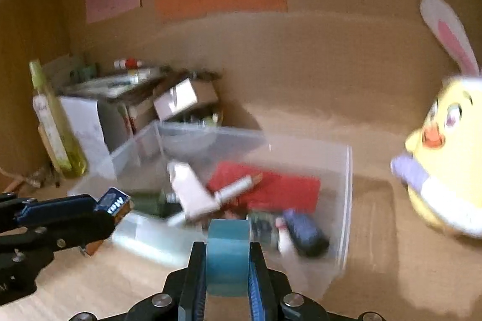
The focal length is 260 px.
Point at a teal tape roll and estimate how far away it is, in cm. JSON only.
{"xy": [227, 254], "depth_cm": 10.5}
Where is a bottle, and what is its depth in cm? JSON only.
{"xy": [68, 157], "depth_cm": 38.3}
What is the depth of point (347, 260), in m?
0.23
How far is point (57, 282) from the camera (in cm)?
23.7
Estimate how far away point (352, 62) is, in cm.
28.4
